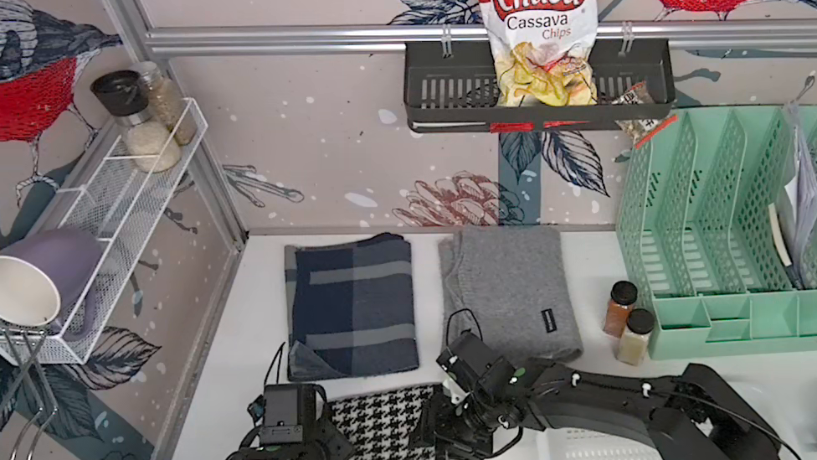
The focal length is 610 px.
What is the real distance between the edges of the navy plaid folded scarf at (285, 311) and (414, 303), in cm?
23.0
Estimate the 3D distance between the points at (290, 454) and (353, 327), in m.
0.43
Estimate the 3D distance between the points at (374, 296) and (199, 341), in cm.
34.2
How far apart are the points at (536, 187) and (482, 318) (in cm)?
33.2
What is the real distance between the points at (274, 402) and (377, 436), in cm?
21.8
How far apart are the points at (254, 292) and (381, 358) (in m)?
0.30
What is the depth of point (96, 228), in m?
0.80
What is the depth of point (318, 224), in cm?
127.5
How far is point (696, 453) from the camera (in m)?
0.55
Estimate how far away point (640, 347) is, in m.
0.98
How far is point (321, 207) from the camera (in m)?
1.25
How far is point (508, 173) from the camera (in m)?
1.21
